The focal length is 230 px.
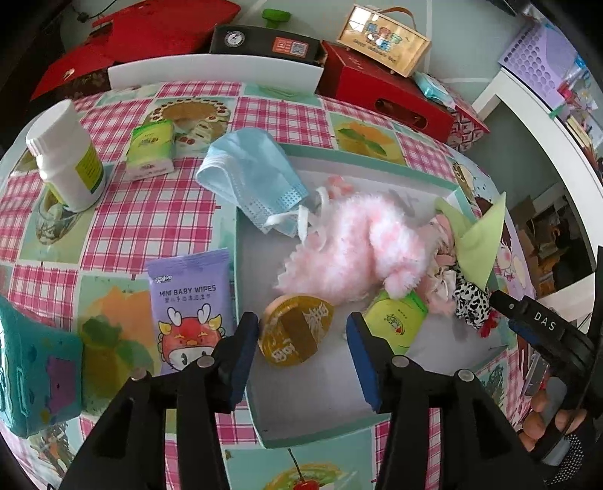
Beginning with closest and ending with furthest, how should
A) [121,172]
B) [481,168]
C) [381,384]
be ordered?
[381,384] → [121,172] → [481,168]

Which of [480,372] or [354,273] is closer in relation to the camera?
[354,273]

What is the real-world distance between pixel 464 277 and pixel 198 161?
29.0cm

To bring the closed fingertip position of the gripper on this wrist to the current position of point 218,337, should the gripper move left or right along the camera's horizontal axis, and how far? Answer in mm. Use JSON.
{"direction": "left", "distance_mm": 52}

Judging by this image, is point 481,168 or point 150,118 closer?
point 150,118

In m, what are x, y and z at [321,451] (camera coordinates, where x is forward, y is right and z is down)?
(0.130, 0.016, 0.146)

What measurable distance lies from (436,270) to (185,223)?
22.4cm

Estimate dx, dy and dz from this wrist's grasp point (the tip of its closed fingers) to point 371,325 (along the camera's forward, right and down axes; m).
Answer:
(0.023, 0.050, 0.011)

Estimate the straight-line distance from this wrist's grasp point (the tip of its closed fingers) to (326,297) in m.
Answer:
0.03

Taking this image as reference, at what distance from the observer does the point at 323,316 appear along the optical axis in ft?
0.45

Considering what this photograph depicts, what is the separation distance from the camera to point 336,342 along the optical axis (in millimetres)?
166

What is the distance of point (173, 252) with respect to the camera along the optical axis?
161 millimetres

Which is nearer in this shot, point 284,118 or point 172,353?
point 172,353

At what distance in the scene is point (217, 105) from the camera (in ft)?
0.77

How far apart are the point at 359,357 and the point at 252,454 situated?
0.12 m

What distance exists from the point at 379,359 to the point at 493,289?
0.865 ft

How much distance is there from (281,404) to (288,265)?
0.10 metres

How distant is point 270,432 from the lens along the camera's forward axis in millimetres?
128

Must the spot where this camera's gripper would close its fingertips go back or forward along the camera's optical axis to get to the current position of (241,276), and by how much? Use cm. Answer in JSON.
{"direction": "forward", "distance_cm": 3.4}

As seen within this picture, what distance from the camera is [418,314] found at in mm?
166

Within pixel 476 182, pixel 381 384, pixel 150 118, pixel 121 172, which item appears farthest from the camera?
pixel 476 182

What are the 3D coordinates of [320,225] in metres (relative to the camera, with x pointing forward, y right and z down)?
(0.163, 0.014, -0.024)

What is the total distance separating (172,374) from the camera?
7.0cm

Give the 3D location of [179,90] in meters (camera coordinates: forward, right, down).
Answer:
(0.232, -0.174, -0.243)

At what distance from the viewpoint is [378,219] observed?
0.15 m

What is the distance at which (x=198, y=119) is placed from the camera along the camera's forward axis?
221 mm

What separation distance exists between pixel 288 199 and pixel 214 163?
0.202ft
